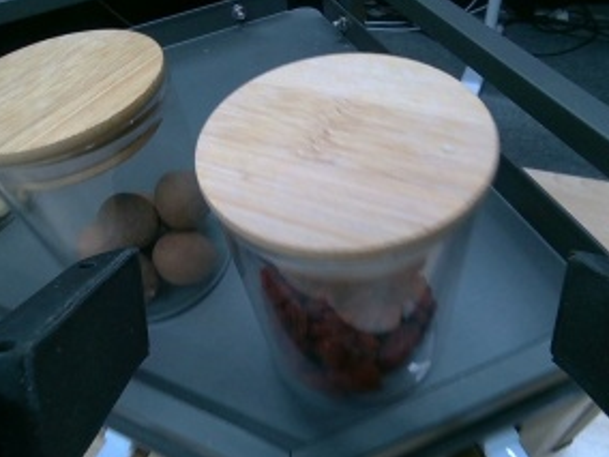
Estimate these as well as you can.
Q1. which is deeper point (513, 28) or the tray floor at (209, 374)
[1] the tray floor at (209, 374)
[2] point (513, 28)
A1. 2

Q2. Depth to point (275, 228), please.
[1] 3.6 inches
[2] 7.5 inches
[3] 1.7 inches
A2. 1

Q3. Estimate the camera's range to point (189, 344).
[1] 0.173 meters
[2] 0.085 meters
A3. 1

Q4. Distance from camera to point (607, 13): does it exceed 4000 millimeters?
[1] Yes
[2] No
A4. 2

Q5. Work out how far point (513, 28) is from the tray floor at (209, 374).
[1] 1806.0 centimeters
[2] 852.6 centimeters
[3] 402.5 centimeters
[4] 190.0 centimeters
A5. 4

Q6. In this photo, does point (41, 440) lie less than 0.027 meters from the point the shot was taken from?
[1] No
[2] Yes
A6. 1

